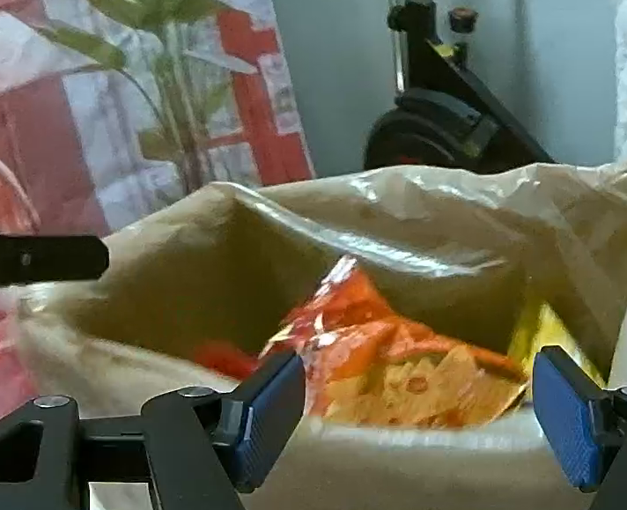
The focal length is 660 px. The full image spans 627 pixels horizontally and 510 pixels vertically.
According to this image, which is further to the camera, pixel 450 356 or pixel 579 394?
pixel 450 356

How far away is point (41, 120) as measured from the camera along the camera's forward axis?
1.017 meters

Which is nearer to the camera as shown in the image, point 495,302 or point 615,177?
point 615,177

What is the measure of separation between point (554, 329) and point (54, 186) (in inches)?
36.29

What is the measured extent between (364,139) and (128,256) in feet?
4.674

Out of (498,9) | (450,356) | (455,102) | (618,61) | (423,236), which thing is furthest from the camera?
(498,9)

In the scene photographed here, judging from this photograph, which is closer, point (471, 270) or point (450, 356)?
point (450, 356)

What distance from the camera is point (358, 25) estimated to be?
1.688m

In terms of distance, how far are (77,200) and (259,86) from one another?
15.39 inches

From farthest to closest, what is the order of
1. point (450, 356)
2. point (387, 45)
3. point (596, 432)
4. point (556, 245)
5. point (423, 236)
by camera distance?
point (387, 45) > point (423, 236) > point (556, 245) > point (450, 356) > point (596, 432)

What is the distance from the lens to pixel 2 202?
101.4 cm

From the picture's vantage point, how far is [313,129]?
1.721m

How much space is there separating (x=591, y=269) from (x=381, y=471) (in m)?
0.210

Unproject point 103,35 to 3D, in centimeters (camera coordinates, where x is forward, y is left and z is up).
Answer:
(103.4, 36.4, 35.6)

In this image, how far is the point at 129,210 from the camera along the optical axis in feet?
3.712

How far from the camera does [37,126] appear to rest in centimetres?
101.6

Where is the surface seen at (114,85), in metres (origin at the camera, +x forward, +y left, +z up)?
(1.066, 0.344, 0.279)

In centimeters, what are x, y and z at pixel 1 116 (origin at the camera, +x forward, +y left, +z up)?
(98.1, 51.8, 21.1)

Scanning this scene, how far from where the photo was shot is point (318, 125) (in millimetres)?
1733

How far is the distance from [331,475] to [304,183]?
26.3cm

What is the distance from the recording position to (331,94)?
5.641 ft

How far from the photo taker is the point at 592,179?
1.090ft
